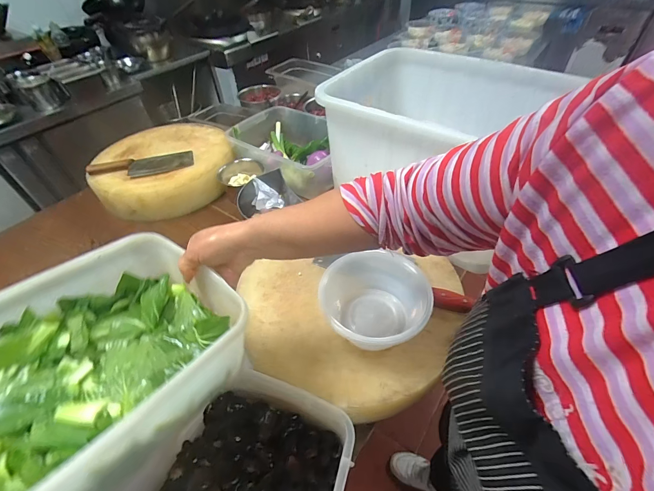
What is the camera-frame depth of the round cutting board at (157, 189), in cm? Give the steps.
Edge pixels: (94, 193), (231, 148)
Real size across the view ≈ 44.4 cm
Apparent size = sqrt((231 - 94)^2 + (193 - 148)^2) = 144 px
Focal length ≈ 310 px
Distance from the camera = focal length * real size / apparent size = 310 * 44.4 / 144 = 95.6 cm
